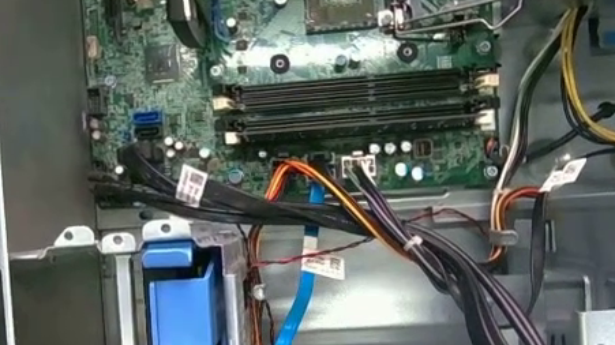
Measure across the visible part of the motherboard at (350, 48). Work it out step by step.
Actual span ≈ 24.6 cm
Edges: (85, 48), (497, 48)
Span in pixels = 497 − 85 = 412 px
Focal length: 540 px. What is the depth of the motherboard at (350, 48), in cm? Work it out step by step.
Distance from the camera = focal length × actual span / span in pixels = 540 × 24.6 / 412 = 32.2 cm
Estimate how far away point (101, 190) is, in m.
0.30
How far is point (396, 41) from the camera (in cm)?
32.0
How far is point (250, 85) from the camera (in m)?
0.33
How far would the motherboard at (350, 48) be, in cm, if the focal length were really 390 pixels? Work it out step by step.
Distance from the camera = focal length × actual span / span in pixels = 390 × 24.6 / 412 = 23.3 cm
